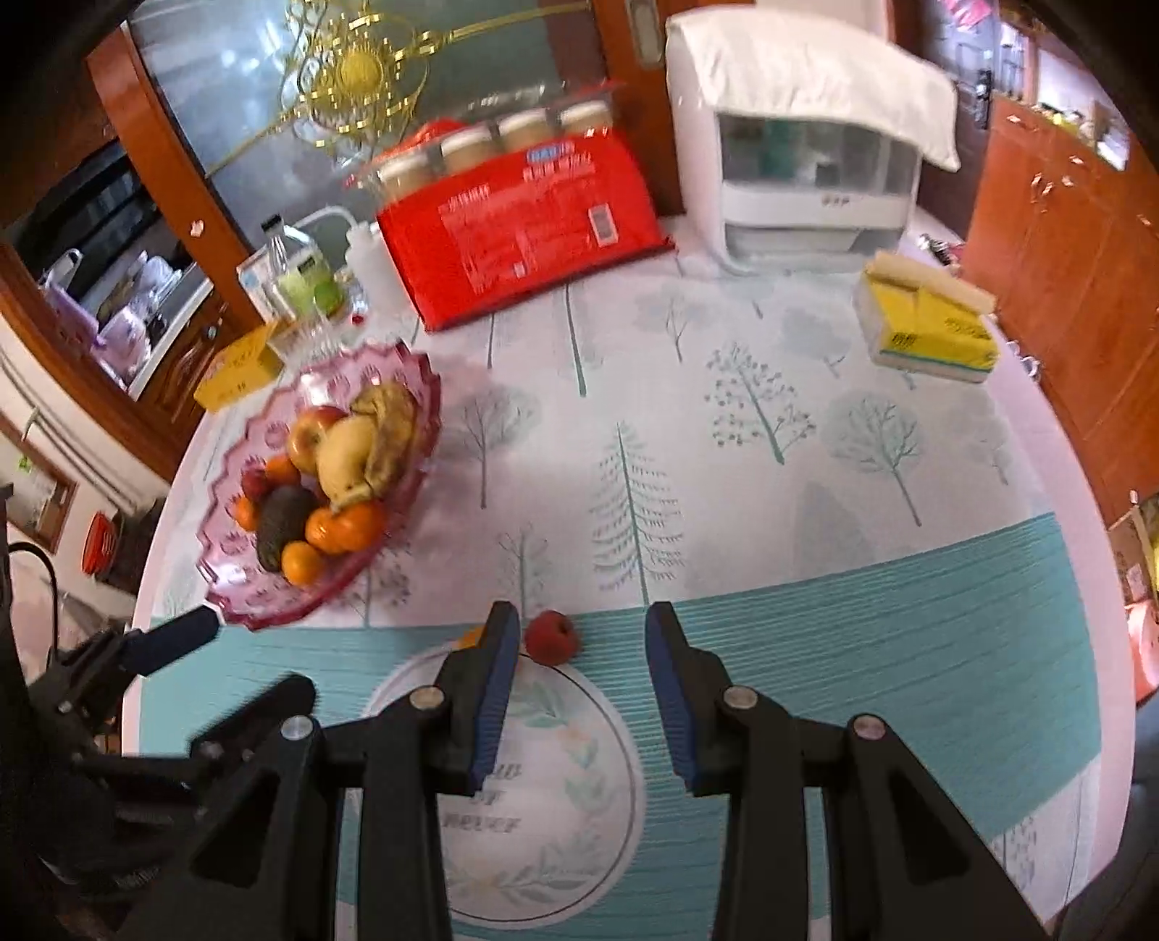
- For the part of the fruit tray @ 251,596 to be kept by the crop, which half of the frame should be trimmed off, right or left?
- right
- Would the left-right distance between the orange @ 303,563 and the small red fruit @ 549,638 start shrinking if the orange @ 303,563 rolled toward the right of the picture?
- yes
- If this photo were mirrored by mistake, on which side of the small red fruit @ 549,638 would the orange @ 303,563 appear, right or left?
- right
